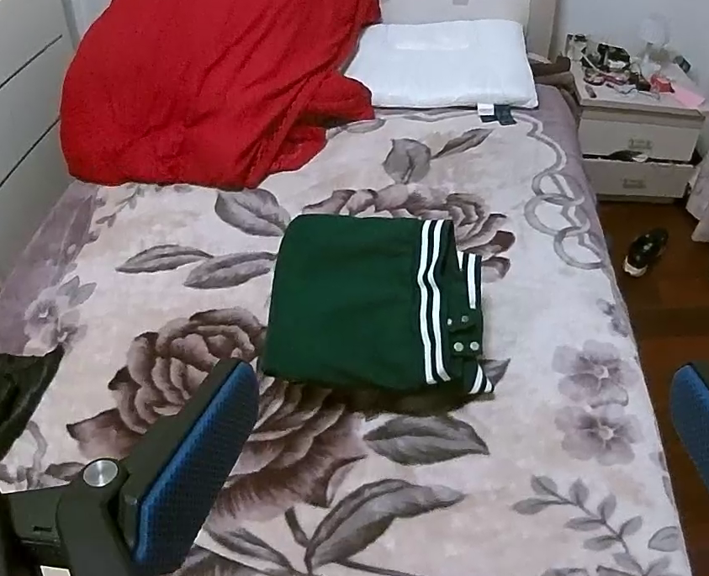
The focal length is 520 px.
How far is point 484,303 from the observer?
1003 millimetres

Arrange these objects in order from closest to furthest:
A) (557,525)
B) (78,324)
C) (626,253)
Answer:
(557,525) → (78,324) → (626,253)

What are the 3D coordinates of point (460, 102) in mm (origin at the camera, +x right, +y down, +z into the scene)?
(294, -531, 1410)

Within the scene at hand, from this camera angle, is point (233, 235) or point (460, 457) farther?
point (233, 235)

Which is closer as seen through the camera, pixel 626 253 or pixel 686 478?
pixel 686 478

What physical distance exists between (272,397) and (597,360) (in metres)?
0.59

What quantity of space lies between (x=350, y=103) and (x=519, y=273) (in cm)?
67.9

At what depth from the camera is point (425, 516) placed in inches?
29.54

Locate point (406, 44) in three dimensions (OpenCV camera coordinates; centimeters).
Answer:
(14.3, -75.6, 150.8)

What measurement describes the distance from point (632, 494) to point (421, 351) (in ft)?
1.40

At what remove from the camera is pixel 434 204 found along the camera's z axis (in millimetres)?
1190

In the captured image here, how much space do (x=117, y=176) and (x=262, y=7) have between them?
613 mm

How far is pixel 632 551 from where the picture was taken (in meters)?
0.66

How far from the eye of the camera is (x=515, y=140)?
1331 mm

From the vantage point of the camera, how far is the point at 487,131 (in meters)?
1.36

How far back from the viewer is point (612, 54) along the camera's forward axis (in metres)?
1.56

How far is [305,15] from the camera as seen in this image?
4.378 feet

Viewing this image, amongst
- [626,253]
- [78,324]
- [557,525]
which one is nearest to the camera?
[557,525]

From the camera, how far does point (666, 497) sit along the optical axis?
27.87 inches

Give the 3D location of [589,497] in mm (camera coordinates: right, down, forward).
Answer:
(356, 351, 734)

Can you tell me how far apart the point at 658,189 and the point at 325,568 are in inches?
67.88

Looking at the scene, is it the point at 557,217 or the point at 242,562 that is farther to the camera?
the point at 557,217

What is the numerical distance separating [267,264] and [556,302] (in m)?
0.60
